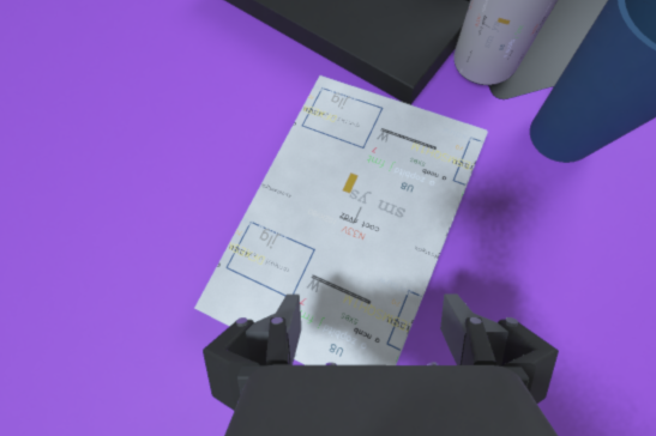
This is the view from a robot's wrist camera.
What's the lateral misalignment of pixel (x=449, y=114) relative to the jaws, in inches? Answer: right by 2.8in
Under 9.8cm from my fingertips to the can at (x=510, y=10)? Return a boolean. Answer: false
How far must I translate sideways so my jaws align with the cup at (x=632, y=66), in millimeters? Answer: right by 124mm
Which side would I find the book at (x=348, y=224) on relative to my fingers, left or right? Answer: left
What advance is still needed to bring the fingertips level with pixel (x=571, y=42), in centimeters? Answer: 16.9cm
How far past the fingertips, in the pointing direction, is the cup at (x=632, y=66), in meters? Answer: 0.033m
